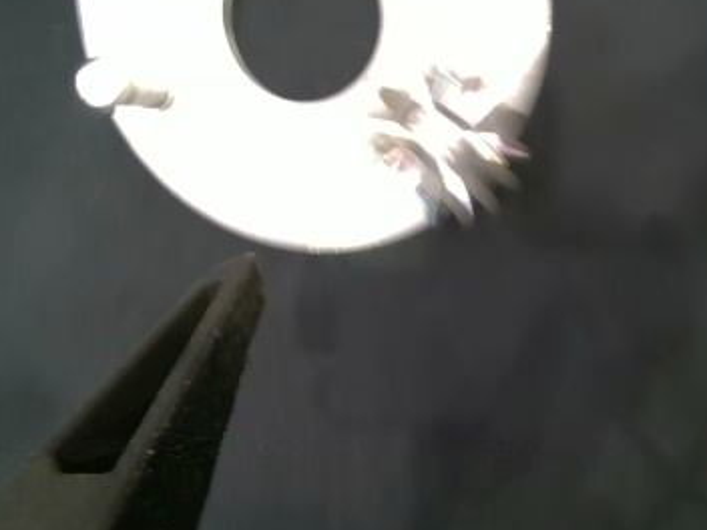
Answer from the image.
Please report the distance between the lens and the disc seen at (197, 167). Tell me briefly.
I'd estimate 9.0 in.
